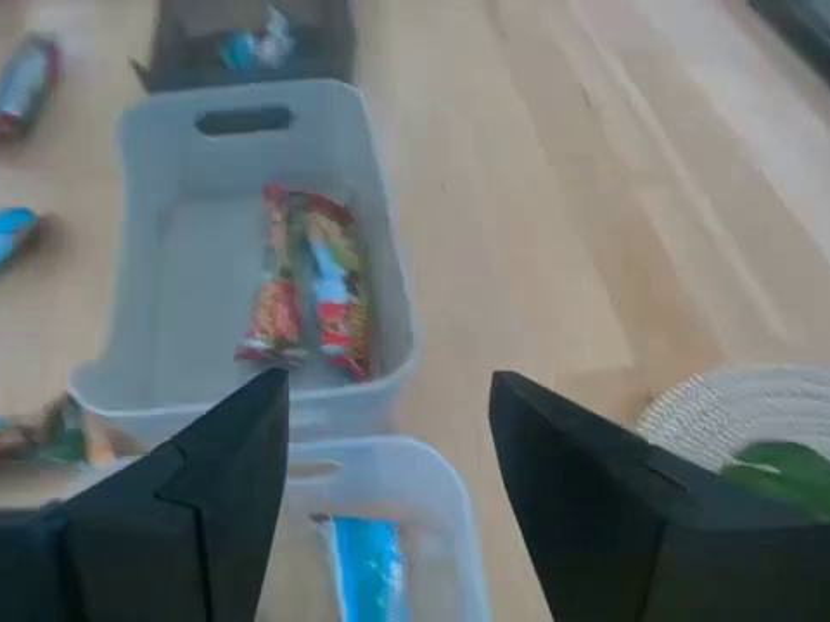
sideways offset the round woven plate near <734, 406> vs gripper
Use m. 0.182 m right
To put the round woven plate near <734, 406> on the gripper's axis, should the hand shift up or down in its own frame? down
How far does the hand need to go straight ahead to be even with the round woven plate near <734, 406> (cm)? about 14.8 cm
